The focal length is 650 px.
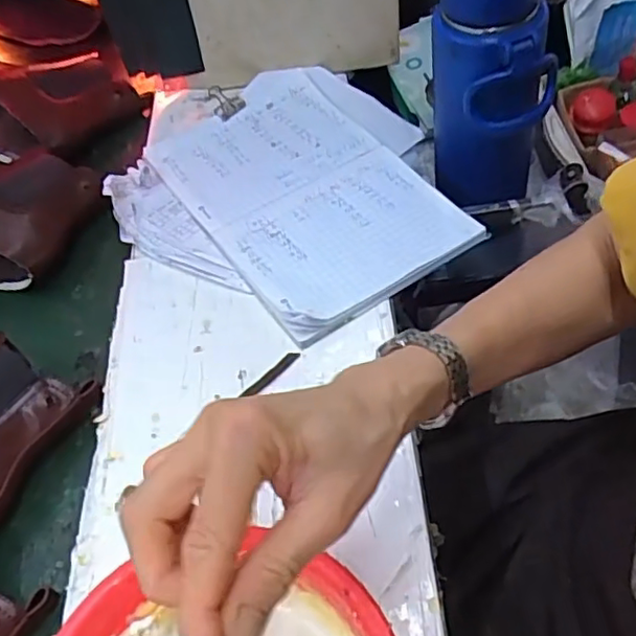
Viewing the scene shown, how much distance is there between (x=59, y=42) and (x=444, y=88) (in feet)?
1.967

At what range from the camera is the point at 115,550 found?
1.460ft

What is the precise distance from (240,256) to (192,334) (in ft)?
0.288

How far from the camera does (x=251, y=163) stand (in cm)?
67.8

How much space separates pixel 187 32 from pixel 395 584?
60.7cm

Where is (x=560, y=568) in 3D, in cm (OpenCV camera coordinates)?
(15.9, 16.5, 42.4)

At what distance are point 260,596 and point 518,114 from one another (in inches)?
18.99

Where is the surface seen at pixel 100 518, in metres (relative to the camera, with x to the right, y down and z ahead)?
(-0.154, 0.142, 0.457)

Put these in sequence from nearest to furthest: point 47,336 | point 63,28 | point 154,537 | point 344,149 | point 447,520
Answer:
1. point 154,537
2. point 447,520
3. point 47,336
4. point 344,149
5. point 63,28

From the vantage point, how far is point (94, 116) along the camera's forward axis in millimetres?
761

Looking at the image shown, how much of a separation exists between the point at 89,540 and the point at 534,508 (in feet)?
1.059

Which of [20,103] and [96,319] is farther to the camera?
[20,103]

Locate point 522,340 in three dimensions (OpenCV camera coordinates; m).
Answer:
(0.113, 0.012, 0.356)

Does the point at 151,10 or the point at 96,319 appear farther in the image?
the point at 151,10

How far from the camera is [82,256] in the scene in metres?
0.656

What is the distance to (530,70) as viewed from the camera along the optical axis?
0.553 m

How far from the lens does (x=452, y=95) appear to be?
606mm

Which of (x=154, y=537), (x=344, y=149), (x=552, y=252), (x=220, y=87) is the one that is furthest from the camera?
(x=220, y=87)

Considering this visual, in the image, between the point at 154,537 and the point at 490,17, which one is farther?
the point at 490,17

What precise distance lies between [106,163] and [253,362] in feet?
1.351

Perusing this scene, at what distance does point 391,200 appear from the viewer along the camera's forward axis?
0.624m

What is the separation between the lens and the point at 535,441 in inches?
20.57

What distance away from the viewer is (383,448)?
0.280 metres
